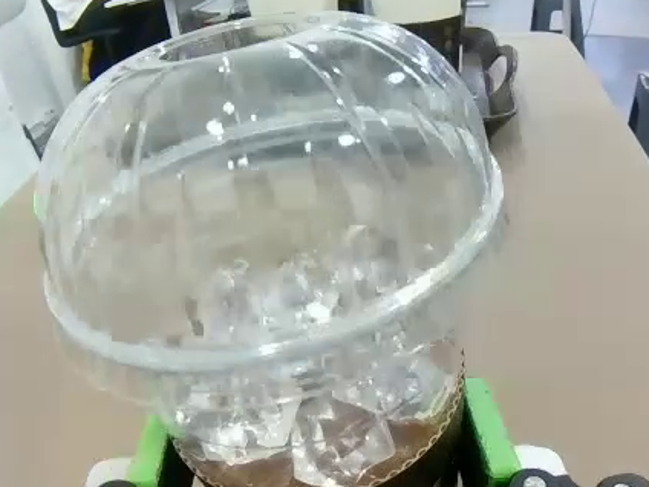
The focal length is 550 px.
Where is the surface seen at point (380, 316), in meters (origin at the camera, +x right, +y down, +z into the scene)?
(0.008, 0.010, 0.077)

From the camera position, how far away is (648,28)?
359.3 centimetres

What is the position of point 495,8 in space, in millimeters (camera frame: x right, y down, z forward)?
(1373, -1940, 4125)

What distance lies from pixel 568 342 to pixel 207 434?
0.210m

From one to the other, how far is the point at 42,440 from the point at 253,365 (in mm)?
240

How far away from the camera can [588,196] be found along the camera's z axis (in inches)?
13.58

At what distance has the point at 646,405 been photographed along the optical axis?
20.8cm

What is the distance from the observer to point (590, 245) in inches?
11.94

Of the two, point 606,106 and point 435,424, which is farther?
point 606,106

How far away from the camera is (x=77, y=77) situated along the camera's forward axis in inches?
138.03

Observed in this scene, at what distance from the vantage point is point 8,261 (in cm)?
41.0

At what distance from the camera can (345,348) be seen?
7.8 cm

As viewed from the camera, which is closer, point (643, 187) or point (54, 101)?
point (643, 187)

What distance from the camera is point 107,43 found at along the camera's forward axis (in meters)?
2.613

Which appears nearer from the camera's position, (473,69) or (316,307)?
(316,307)

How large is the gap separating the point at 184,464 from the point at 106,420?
164 millimetres

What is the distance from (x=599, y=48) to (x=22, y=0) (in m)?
3.638

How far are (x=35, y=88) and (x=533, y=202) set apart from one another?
3.591 metres

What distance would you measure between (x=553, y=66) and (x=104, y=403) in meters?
0.547

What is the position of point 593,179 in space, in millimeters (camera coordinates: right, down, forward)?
(191, -45, 362)

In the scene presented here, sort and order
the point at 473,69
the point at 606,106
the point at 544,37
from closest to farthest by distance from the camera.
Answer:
the point at 606,106 < the point at 473,69 < the point at 544,37

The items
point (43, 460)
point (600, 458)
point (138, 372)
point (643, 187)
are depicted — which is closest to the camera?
point (138, 372)

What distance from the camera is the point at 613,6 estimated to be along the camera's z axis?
13.804 ft
